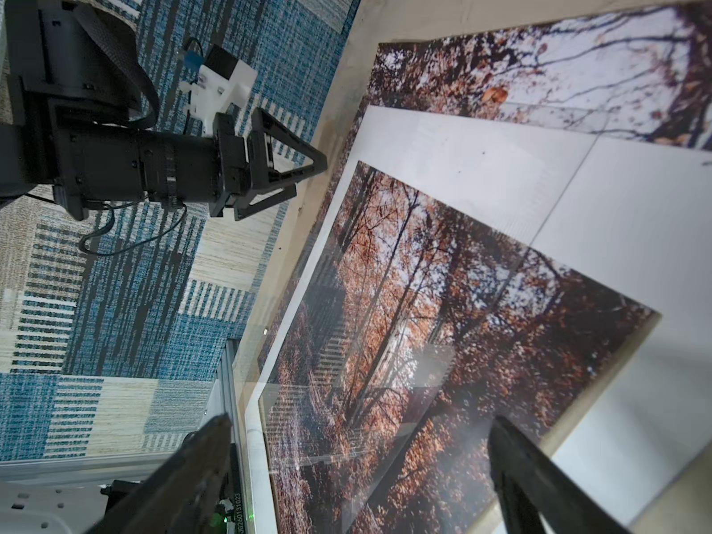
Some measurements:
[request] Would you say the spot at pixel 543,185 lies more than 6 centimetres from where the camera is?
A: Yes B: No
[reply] A
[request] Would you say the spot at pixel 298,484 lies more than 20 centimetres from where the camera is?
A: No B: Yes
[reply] B
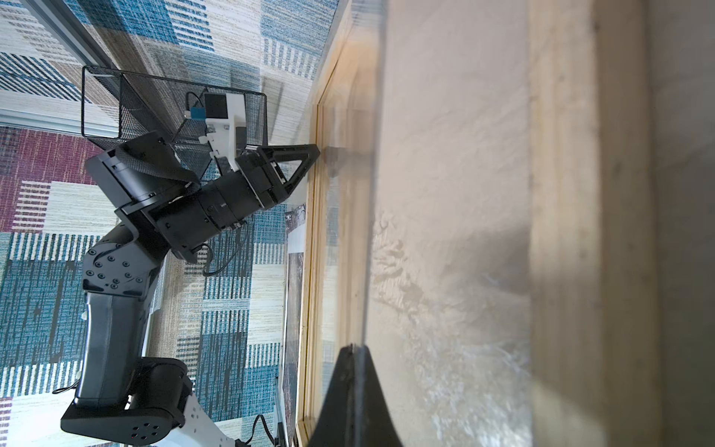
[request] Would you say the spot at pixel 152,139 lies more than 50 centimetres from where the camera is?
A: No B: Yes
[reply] A
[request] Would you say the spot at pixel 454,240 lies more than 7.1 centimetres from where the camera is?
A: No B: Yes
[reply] B
